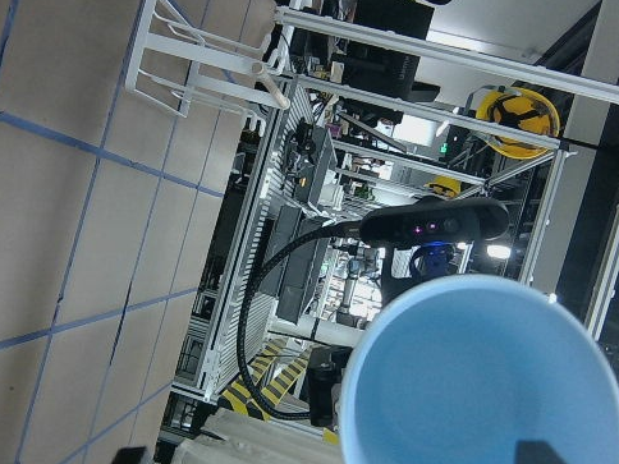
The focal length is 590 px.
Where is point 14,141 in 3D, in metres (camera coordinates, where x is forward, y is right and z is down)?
(0.575, -0.291, -0.090)

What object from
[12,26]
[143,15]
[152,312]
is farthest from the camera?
[152,312]

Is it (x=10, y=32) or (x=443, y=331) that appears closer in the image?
(x=443, y=331)

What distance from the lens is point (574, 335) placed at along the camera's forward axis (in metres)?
0.209

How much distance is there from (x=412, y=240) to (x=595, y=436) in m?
0.179

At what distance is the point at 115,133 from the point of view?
790 mm

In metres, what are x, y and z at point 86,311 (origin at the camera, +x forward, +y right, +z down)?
(0.853, -0.327, 0.116)

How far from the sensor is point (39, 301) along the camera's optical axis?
70.9cm

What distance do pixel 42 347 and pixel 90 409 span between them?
27.6cm

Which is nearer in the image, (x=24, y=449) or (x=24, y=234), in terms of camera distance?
(x=24, y=234)

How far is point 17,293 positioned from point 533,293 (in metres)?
0.605

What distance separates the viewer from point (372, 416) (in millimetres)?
223

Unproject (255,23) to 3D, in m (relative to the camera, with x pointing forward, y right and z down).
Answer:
(1.313, -0.120, -0.460)

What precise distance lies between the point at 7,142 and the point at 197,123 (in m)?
0.570

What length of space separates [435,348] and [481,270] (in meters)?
0.180

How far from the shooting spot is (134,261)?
39.10 inches

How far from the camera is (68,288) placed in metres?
0.776

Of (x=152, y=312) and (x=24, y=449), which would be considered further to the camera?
(x=152, y=312)

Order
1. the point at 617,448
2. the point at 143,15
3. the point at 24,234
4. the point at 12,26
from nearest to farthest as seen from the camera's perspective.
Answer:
the point at 617,448
the point at 12,26
the point at 24,234
the point at 143,15

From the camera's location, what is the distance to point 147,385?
1263 mm

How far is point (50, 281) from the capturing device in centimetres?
72.5

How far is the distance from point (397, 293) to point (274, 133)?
1601mm

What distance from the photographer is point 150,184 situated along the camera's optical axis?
0.964 m
